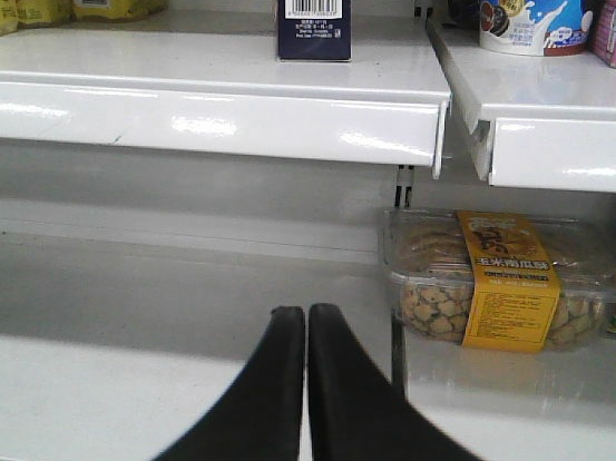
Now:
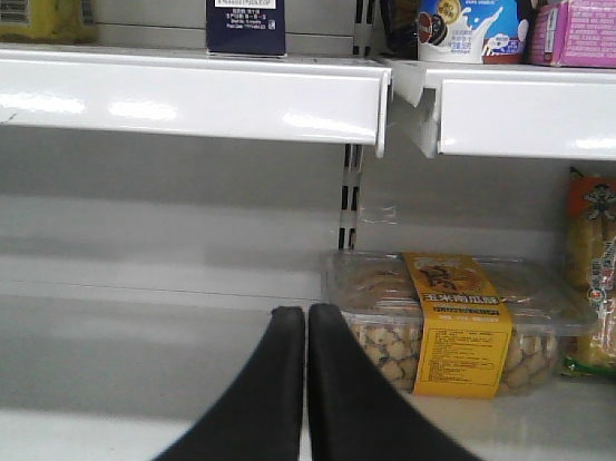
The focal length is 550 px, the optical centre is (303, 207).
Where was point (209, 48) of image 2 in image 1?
[280, 55]
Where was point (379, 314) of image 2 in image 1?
[431, 276]
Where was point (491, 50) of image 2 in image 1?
[553, 43]
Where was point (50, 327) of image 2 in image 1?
[134, 272]
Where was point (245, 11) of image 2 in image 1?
[313, 22]
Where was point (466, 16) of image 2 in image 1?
[529, 9]
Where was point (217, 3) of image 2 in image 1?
[287, 15]
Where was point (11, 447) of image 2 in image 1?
[112, 380]
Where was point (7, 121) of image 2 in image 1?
[113, 143]
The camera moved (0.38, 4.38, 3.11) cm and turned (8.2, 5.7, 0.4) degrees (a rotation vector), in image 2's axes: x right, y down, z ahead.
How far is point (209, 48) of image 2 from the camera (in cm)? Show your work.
Same point in image 1: (280, 55)
Lens distortion: small
With the camera's turn undone = (280, 55) rotated by (-8.2, -5.7, -0.4) degrees = (225, 136)
Shift in y = 136 - 48 = 88 px
Pixels from centre = 136 - 207 = -71 px
Depth = (focal length * move down - pixels from centre * move ahead) / shift = (550 * 4.38 - (-71) * 3.11) / 88 = (2409 - (-220.81)) / 88 = 2629.81 / 88 = 29.9 cm
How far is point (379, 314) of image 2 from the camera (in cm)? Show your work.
Same point in image 1: (431, 276)
Lens distortion: small
With the camera's turn undone = (431, 276) rotated by (-8.2, -5.7, -0.4) degrees = (378, 355)
Shift in y = 355 - 314 = 41 px
Pixels from centre = 355 - 207 = 148 px
Depth = (focal length * move down - pixels from centre * move ahead) / shift = (550 * 4.38 - 148 * 3.11) / 41 = (2409 - 460.28) / 41 = 1948.72 / 41 = 47.5 cm
